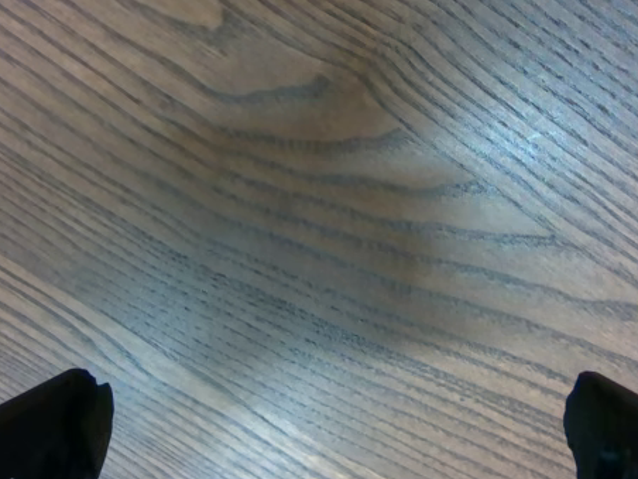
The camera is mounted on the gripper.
Need the closer of point (35, 435) and point (521, 166) to the camera.
Answer:
Point (35, 435).
depth check: point (555, 448) vs point (610, 96), which is farther
Answer:
Point (555, 448).
In this picture, how far from the camera is point (89, 276)?
Answer:
17.7 cm.
